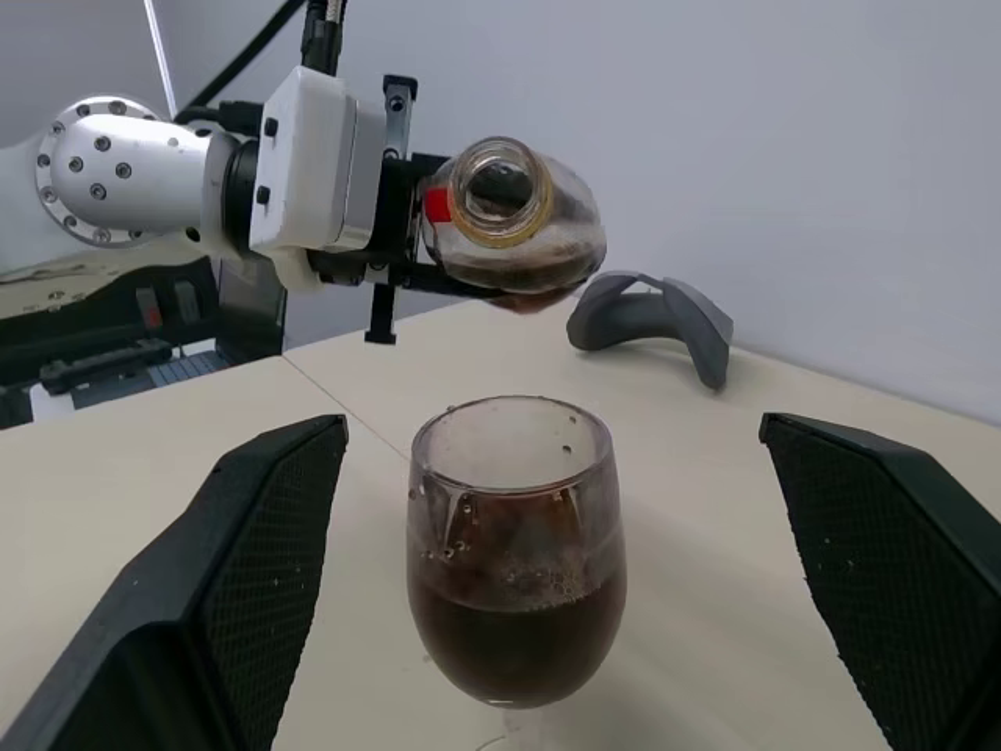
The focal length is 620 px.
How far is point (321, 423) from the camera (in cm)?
9.3
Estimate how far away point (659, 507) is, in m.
0.41
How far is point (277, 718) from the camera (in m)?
0.07
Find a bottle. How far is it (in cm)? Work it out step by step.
Pixel: (512, 222)
Edge pixels: (449, 161), (575, 287)
Span in the image = √((575 − 449)² + (287 − 161)²) = 178 px
Real span ≈ 6.0 cm
Distance = focal length × real span ÷ span in the image = 620 × 6.0 ÷ 178 = 20.9 cm
